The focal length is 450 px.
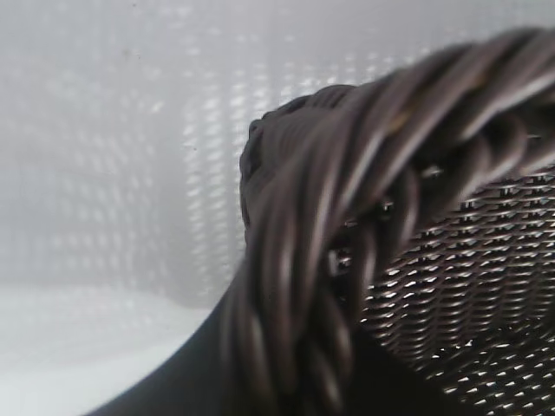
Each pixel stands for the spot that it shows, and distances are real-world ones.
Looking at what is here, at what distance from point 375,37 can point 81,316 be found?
6.73 inches

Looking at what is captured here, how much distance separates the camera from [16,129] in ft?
0.494

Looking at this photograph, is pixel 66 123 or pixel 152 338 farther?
pixel 152 338

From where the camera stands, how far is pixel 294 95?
0.613 feet

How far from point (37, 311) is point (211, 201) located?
0.081m

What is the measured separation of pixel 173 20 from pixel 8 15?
49 mm

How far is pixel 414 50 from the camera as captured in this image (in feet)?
0.660

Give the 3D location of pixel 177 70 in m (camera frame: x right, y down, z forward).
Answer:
(-0.038, -0.045, 0.163)

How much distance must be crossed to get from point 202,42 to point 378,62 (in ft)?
0.258

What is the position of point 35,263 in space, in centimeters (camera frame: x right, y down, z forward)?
(-9.4, 2.6, 17.2)

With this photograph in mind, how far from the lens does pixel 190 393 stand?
0.198ft

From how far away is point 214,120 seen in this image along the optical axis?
0.177 meters

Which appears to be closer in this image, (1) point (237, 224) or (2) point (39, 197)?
(2) point (39, 197)

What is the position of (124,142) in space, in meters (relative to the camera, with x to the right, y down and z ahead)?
(-0.059, -0.020, 0.167)

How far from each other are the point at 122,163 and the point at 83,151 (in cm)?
1.4

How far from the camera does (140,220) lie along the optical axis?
0.598 ft

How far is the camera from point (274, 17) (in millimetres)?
170

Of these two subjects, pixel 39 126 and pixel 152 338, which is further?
pixel 152 338

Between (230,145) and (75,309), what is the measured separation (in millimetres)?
94

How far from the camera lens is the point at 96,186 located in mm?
170

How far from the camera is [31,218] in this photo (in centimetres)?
16.5
